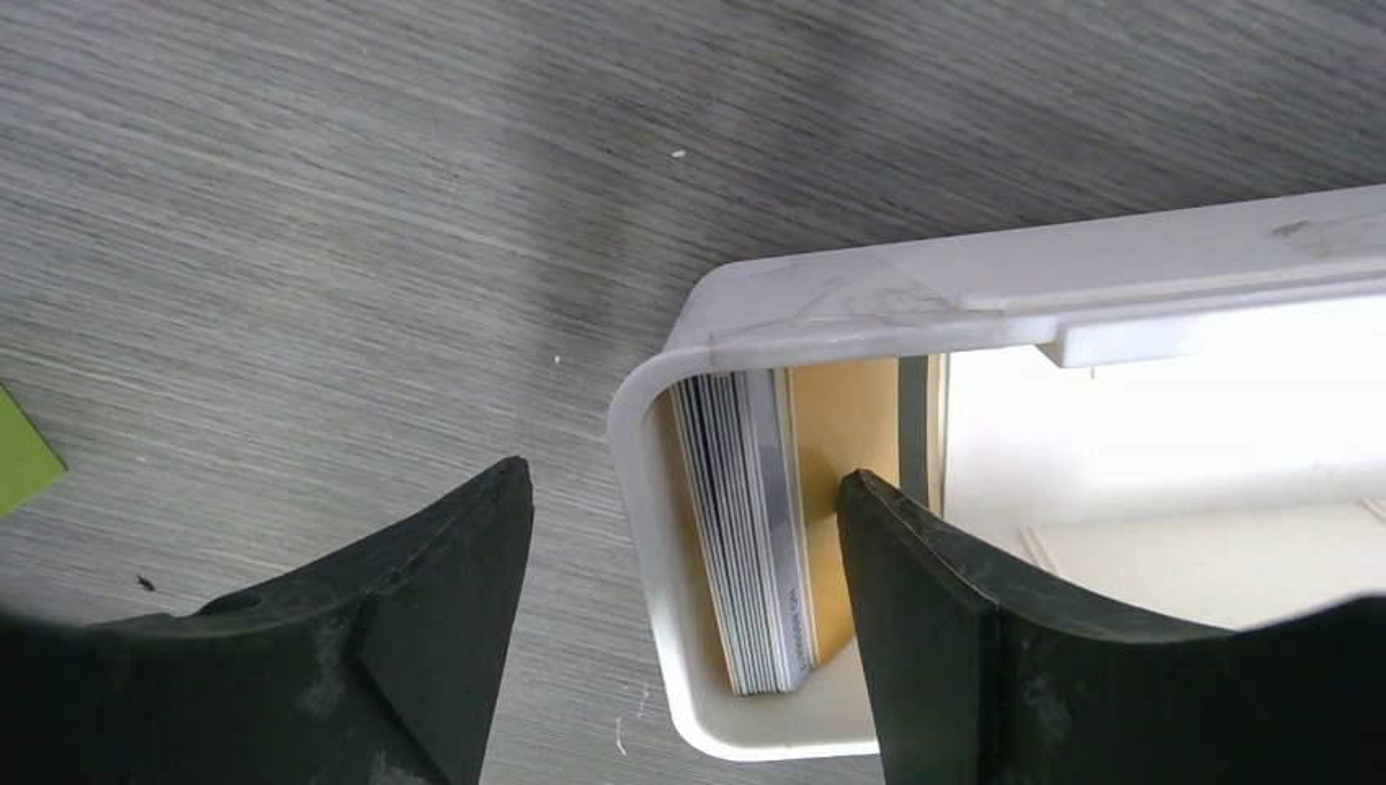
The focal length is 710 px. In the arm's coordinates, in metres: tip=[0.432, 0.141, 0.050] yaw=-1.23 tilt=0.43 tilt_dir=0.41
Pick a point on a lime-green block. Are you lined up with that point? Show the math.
Lime-green block: at (31, 466)
Going straight down, the gripper lands at: (682, 475)
Error right in the image ≈ -0.177 m
Error up in the image ≈ -0.019 m
Image right, in the arm's axes = (cos(yaw), sin(yaw)) = (cos(-1.23), sin(-1.23)) = (0.334, -0.942)
Image up, in the arm's axes = (-sin(yaw), cos(yaw)) = (0.942, 0.334)
Move = error right · image right + error up · image up = -0.177 · (0.334, -0.942) + (-0.019) · (0.942, 0.334) = (-0.077, 0.160) m
New position = tip + move = (0.432, 0.141) + (-0.077, 0.160) = (0.355, 0.301) m
Length of the move = √((-0.077)² + 0.160²) = 0.178 m
Lined up (within 0.02 m)? 0.178 ≥ 0.02, so no
